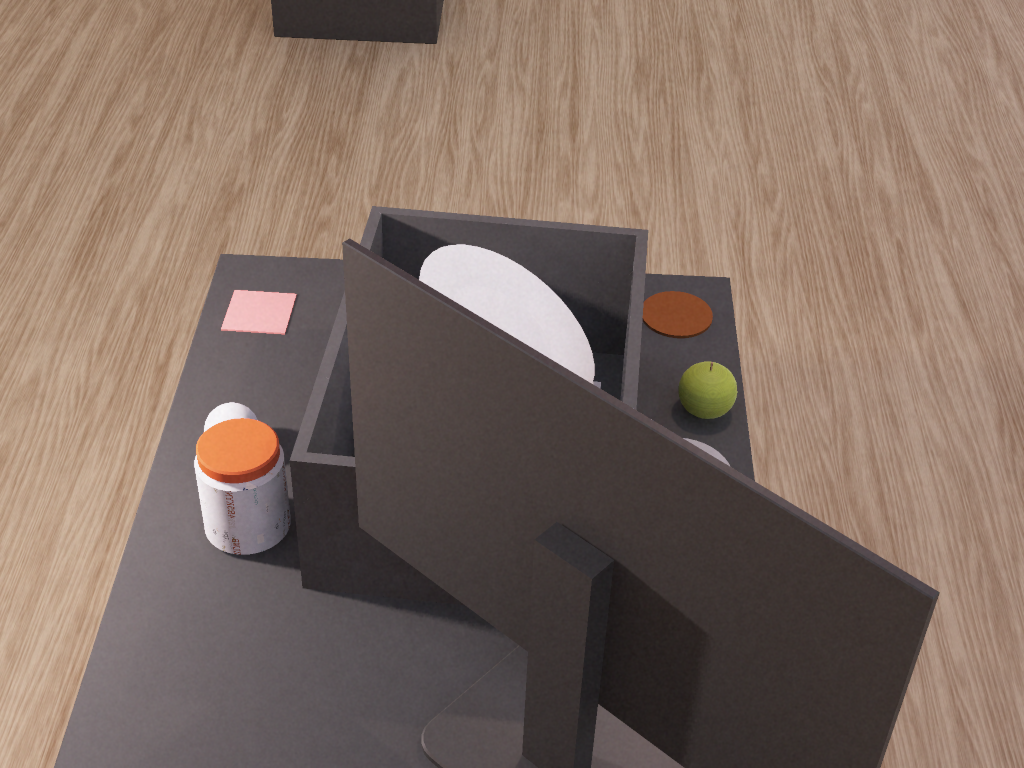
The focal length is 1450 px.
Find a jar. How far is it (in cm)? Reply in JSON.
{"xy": [242, 486], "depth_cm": 134.7}
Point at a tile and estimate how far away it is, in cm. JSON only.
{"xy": [259, 312], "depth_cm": 169.3}
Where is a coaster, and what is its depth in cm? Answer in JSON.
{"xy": [677, 314], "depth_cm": 171.0}
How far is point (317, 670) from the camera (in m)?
1.309
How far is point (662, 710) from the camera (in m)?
1.100
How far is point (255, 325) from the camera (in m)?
1.675
